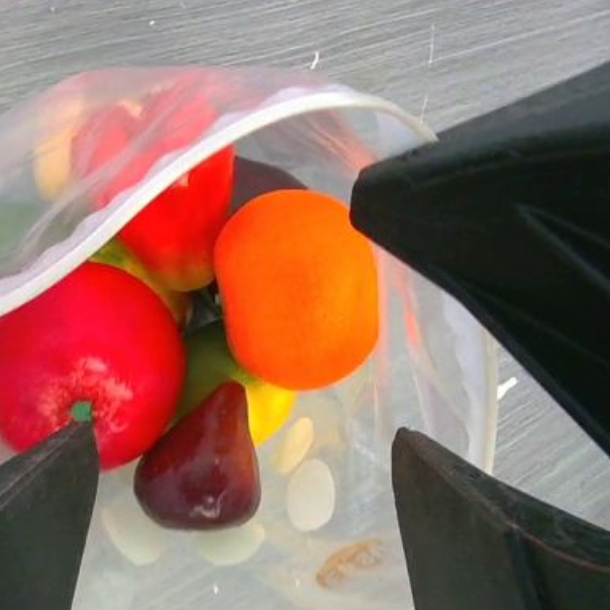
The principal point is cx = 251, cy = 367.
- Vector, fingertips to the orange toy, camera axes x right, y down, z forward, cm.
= 1.7, -5.1, 7.0
